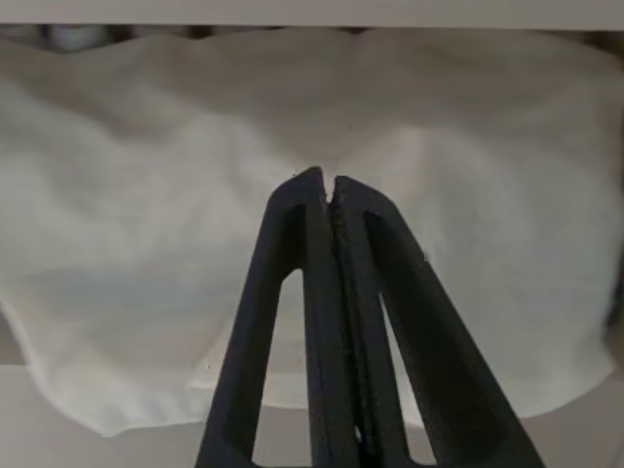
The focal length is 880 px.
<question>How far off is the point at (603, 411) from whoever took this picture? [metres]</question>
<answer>0.904 m.</answer>
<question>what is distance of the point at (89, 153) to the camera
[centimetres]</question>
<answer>84.6 cm.</answer>
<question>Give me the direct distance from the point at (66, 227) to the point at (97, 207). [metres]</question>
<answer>0.038 m.</answer>
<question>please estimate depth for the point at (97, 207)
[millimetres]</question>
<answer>849 mm.</answer>
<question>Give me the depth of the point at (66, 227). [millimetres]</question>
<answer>853 mm.</answer>
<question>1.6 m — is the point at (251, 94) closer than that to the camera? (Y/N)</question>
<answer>Y.</answer>
